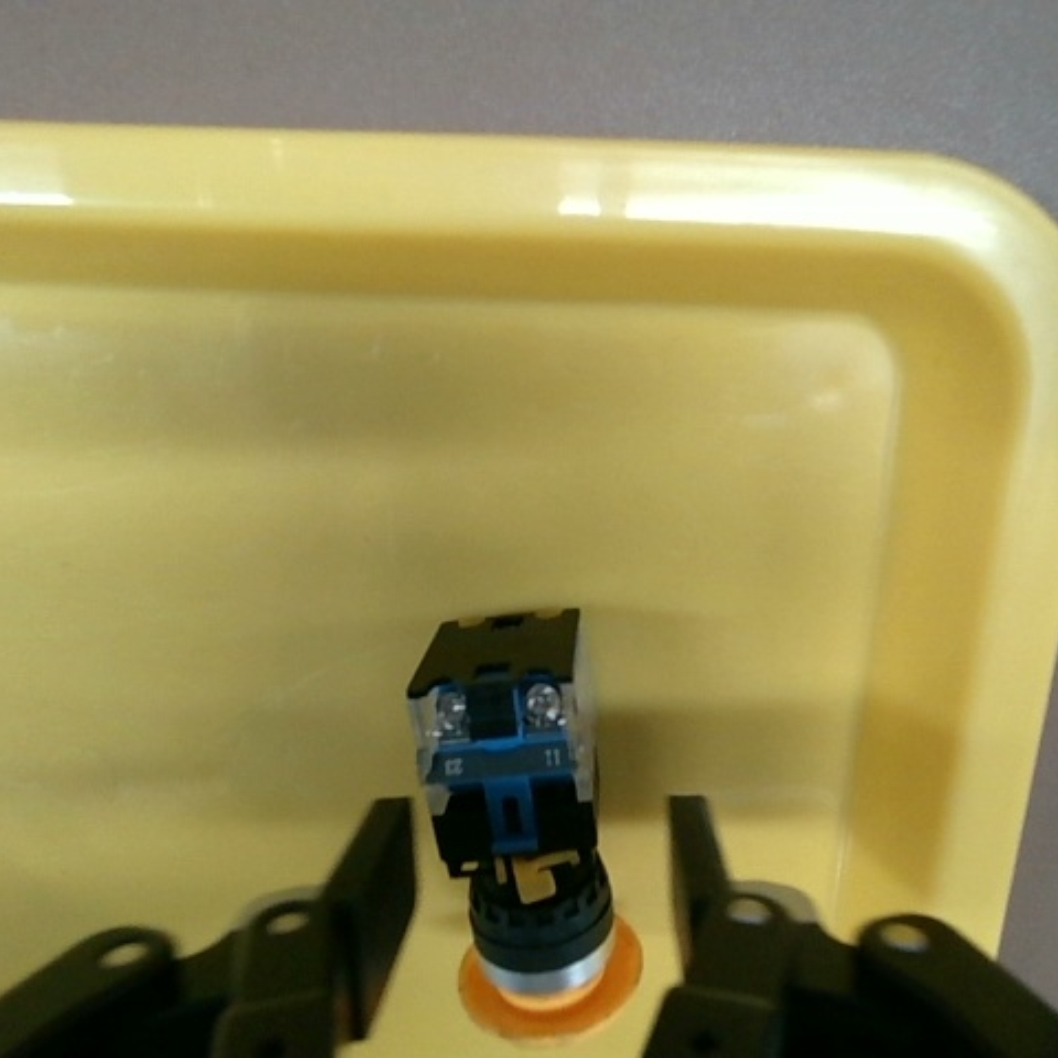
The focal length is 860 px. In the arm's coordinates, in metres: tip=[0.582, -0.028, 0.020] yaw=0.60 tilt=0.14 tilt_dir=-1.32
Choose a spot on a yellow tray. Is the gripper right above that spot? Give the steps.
Yellow tray: pixel (250, 406)
Spot straight below the gripper: (539, 843)
Error right in the image ≈ -0.056 m
Error up in the image ≈ 0.081 m
Image right, in the arm's axes = (cos(yaw), sin(yaw)) = (cos(0.60), sin(0.60)) = (0.825, 0.565)
Image up, in the arm's axes = (-sin(yaw), cos(yaw)) = (-0.565, 0.825)
Move = error right · image right + error up · image up = -0.056 · (0.825, 0.565) + 0.081 · (-0.565, 0.825) = (-0.092, 0.035) m
New position = tip + move = (0.582, -0.028) + (-0.092, 0.035) = (0.490, 0.007) m
Length of the move = √((-0.092)² + 0.035²) = 0.098 m
Lined up (within 0.02 m)? 0.098 ≥ 0.02, so no
